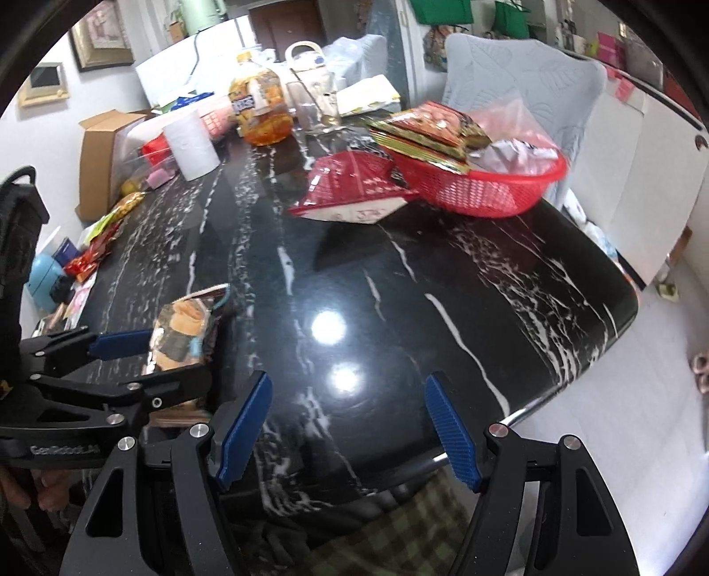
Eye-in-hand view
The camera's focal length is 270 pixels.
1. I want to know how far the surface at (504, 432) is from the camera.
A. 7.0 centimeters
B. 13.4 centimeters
A.
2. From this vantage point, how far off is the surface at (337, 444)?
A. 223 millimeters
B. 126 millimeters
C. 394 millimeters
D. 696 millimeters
B.
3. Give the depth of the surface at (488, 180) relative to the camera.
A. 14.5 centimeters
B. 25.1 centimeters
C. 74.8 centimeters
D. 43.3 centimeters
A.
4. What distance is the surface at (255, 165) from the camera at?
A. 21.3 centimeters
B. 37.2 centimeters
B.
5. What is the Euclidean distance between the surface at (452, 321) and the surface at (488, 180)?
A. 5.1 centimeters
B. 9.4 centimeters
B.
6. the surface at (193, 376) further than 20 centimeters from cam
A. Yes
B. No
B.
